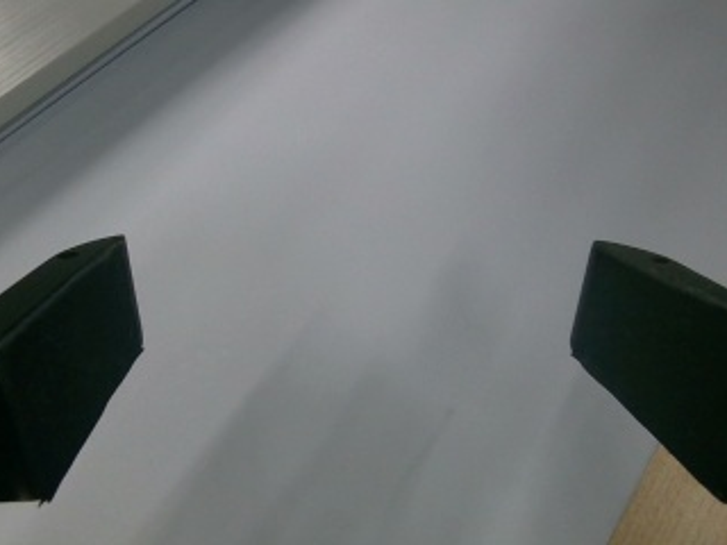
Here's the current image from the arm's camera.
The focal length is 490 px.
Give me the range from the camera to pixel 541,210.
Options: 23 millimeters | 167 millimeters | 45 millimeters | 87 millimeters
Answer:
167 millimeters
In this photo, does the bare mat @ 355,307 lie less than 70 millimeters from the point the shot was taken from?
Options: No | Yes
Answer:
No
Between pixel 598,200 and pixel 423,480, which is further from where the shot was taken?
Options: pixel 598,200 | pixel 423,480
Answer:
pixel 598,200
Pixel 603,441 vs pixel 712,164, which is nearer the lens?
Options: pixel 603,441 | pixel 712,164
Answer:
pixel 603,441
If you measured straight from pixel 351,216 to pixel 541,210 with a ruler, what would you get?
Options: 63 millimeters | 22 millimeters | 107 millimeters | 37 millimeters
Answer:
63 millimeters
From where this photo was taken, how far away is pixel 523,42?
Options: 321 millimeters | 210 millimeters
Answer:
210 millimeters
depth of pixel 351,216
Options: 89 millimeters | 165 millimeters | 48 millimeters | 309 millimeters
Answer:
165 millimeters
